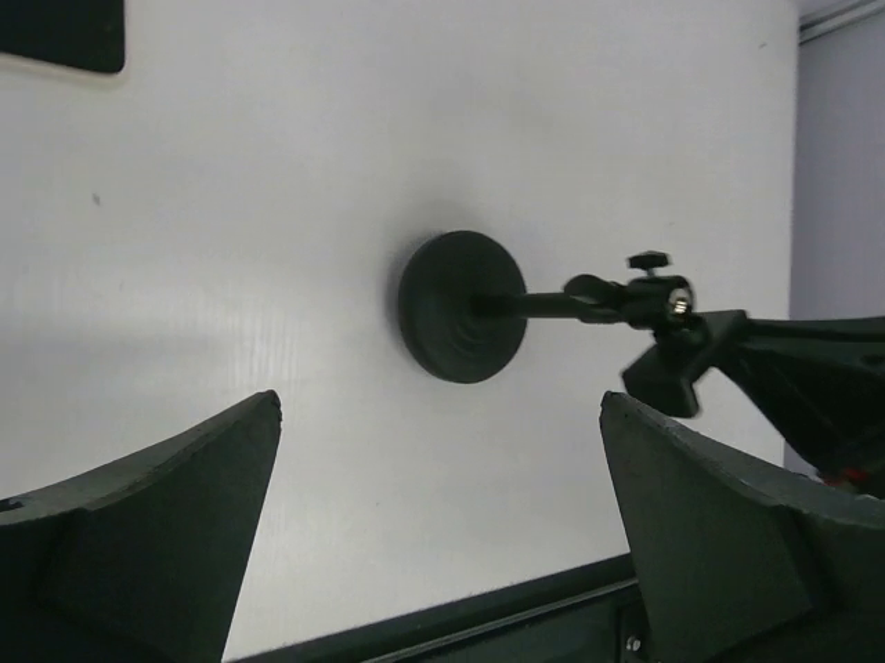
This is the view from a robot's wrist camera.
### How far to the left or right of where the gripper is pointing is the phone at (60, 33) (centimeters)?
19.5 left

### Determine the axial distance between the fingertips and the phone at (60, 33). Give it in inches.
8.4

